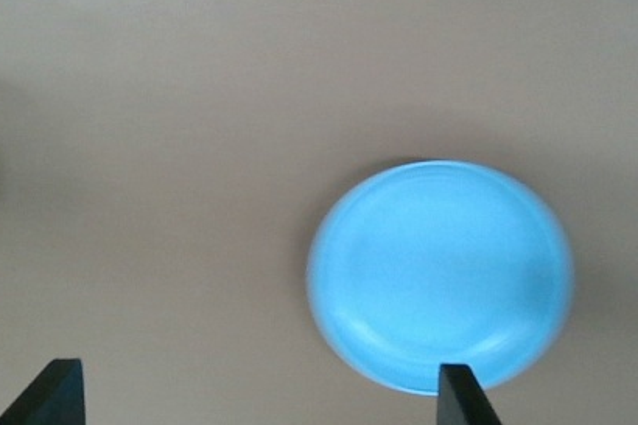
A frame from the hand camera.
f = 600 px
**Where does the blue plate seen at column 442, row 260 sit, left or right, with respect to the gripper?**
Right.

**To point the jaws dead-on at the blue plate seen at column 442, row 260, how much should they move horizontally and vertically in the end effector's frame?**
0.126 metres to the right; 0.064 metres down.

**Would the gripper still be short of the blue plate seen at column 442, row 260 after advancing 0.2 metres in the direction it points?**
Yep.

